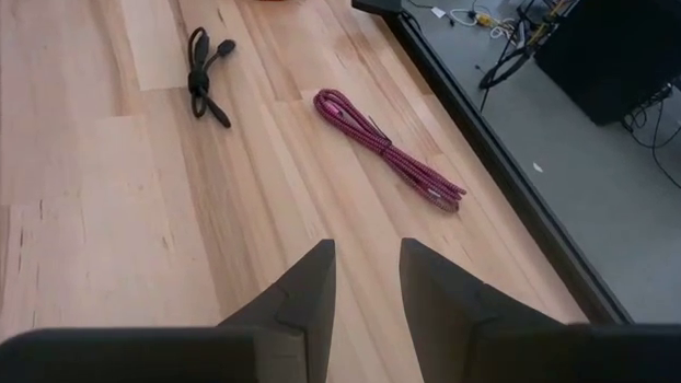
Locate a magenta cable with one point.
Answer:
(390, 152)

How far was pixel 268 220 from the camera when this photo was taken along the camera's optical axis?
10.58 inches

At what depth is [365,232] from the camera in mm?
285

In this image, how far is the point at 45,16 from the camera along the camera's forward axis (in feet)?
1.030

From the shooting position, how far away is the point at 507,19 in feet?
8.120

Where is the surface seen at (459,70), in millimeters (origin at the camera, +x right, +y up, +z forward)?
(662, 674, 1981)

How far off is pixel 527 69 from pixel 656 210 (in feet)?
3.391

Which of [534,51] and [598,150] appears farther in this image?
[534,51]

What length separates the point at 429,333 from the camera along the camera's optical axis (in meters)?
0.081

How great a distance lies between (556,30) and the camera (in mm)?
2074

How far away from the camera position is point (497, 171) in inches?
13.88

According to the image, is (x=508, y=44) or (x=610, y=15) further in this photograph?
(x=508, y=44)

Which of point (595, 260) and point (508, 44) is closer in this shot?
point (595, 260)

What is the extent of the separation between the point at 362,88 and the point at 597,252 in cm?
164.3

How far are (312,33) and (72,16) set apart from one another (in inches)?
9.09

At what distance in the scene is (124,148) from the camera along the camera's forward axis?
0.267m

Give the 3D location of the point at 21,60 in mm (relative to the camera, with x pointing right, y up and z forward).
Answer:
(-259, 106, 284)

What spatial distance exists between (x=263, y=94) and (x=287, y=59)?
6.0 centimetres

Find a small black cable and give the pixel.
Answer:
(205, 76)
